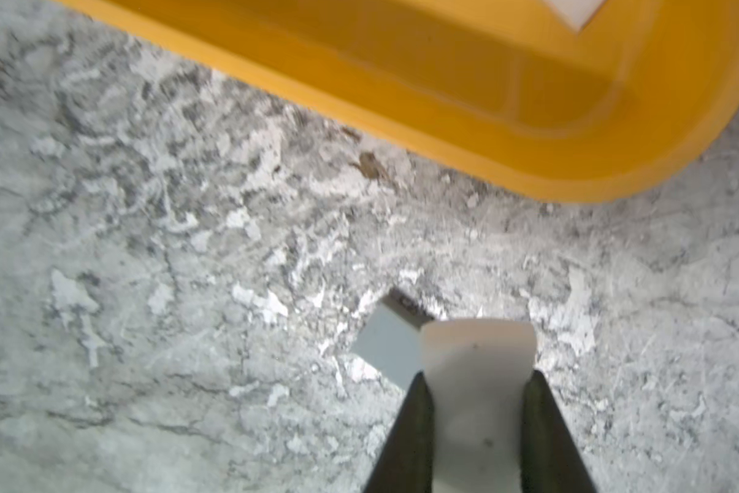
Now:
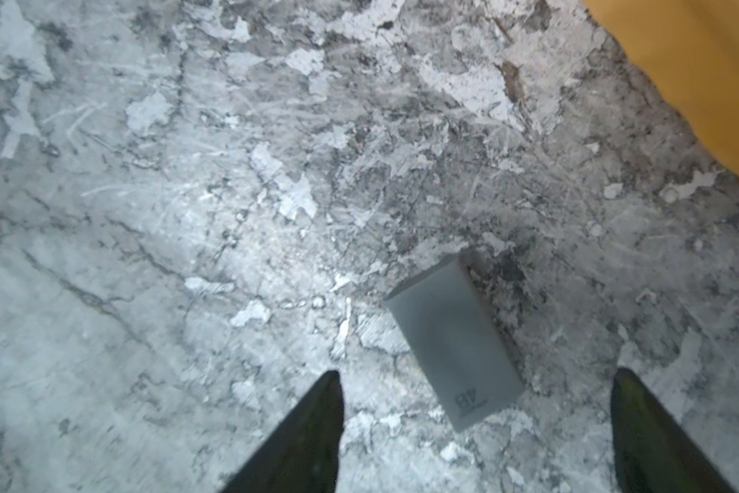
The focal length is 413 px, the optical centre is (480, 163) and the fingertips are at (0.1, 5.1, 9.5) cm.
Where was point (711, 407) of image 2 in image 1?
[611, 315]
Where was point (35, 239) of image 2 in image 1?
[132, 408]
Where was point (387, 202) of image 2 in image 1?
[328, 282]
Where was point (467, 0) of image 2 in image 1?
[319, 126]
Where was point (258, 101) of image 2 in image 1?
[221, 258]
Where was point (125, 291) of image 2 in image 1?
[197, 415]
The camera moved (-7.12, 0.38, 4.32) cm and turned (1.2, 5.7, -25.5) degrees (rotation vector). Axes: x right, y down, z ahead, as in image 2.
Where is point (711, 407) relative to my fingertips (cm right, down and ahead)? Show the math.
Same point in image 1: (611, 315)
Lens distortion: small
With the camera's turn undone = (611, 315) rotated by (-1.2, -5.7, 25.5) degrees = (491, 354)
Parallax in x = 491 - 711 = -220 px
Pixels from centre = 491 - 480 = 11 px
Depth = (focal length * move right - pixels from centre * move ahead) / parallax = (413 * (-7.12) - 11 * 4.32) / (-220) = (-2940.56 - 47.52) / (-220) = -2988.08 / (-220) = 13.6 cm
Right of the camera ~ 7.6 cm
Down from the camera ~ 7.5 cm
Offset = (right, down, depth) - fingertips = (7.6, 7.5, 13.6) - (0.1, 5.1, 9.5) = (7.5, 2.4, 4.1) cm
Would the fingertips close on that exact spot? no
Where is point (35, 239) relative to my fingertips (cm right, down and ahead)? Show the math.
Same point in image 1: (132, 408)
Lens distortion: small, but non-square pixels can throw off triangulation
Depth by eye ~ 12.9 cm
Right of the camera ~ -13.9 cm
Down from the camera ~ 2.2 cm
Offset = (right, down, depth) - fingertips = (-13.9, 2.2, 12.9) - (0.1, 5.1, 9.5) = (-14.0, -2.9, 3.4) cm
Would the fingertips close on that exact spot? no
